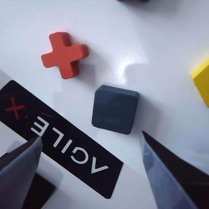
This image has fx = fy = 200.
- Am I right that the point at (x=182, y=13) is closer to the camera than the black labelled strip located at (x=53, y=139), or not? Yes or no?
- yes
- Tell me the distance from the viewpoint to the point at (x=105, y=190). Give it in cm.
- About 24.1cm from the camera.
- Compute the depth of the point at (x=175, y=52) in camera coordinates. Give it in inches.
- Estimated at 5.3in.
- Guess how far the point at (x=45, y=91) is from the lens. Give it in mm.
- It's roughly 171mm from the lens.
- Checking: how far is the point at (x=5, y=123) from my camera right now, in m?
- Approximately 0.246m.
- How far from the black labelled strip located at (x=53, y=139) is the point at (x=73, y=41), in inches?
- I get 5.1in.
